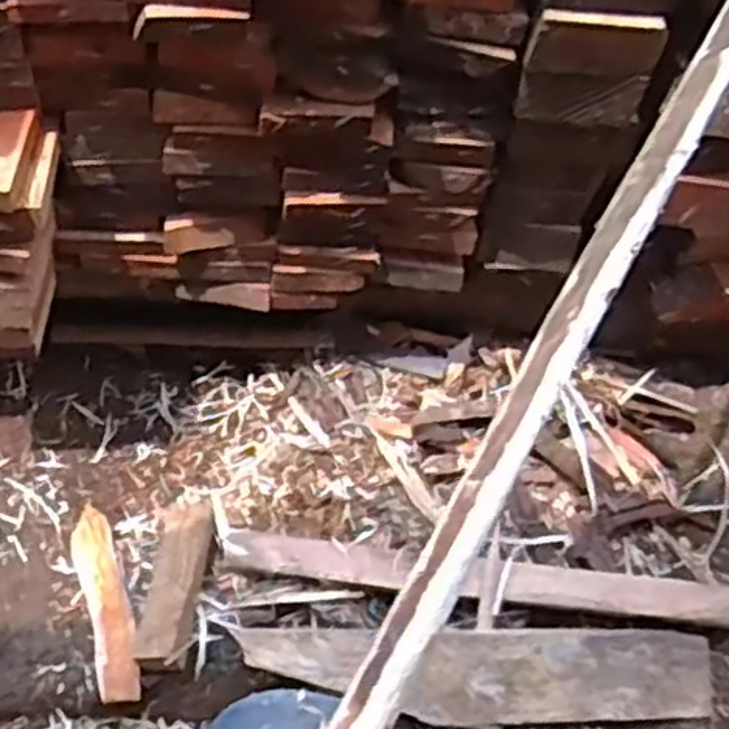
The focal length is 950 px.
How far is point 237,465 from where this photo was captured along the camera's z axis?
1.314m

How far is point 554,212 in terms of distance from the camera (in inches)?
46.97

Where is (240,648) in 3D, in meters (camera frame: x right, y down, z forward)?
(-0.154, 0.347, 1.151)

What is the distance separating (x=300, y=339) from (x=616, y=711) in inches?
25.30

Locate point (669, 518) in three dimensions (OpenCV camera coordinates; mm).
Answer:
(427, 218, 1391)

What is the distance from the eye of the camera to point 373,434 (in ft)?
4.302

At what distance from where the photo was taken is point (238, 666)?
116.3 centimetres

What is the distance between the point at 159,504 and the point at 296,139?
542 mm

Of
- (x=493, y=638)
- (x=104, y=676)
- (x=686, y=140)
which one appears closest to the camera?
(x=686, y=140)

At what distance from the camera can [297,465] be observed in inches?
51.09

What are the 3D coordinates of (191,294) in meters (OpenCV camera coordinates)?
(-0.224, -0.090, 1.205)

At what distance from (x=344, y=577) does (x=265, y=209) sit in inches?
18.72

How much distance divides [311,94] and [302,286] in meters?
0.273

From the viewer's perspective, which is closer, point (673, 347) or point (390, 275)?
point (390, 275)

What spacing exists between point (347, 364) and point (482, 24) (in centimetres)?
54.1

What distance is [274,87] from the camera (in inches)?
39.92

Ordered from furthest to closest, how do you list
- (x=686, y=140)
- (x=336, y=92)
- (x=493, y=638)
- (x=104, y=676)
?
1. (x=493, y=638)
2. (x=104, y=676)
3. (x=336, y=92)
4. (x=686, y=140)

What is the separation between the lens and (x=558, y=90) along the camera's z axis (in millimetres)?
1001

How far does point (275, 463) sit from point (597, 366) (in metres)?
0.500

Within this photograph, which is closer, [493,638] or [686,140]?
[686,140]

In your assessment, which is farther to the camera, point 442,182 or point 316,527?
point 316,527

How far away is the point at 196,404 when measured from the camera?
136.2 cm

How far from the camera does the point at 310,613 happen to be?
1217mm
